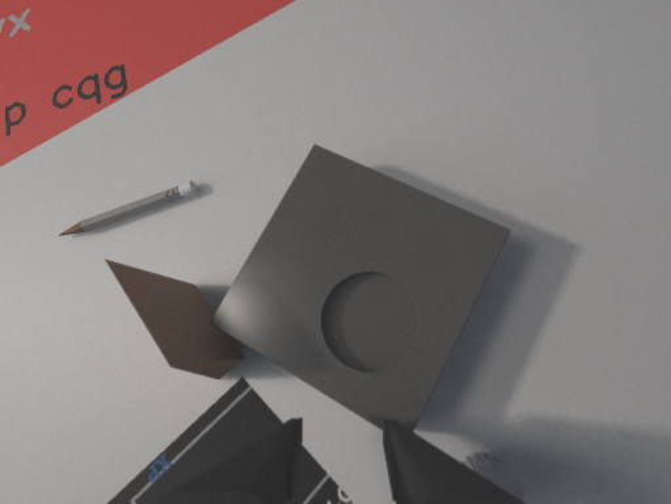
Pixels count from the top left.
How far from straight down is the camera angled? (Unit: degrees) 16°.
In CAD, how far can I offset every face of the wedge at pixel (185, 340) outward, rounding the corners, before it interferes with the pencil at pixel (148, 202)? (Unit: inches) 2 inches.
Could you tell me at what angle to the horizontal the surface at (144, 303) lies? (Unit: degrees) 90°.
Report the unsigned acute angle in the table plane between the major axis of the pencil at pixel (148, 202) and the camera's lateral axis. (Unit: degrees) 17°.
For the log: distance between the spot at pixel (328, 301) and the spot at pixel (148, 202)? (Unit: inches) 5 inches.
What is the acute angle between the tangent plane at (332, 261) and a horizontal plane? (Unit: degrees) 0°.
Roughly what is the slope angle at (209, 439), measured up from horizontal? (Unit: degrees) 20°.
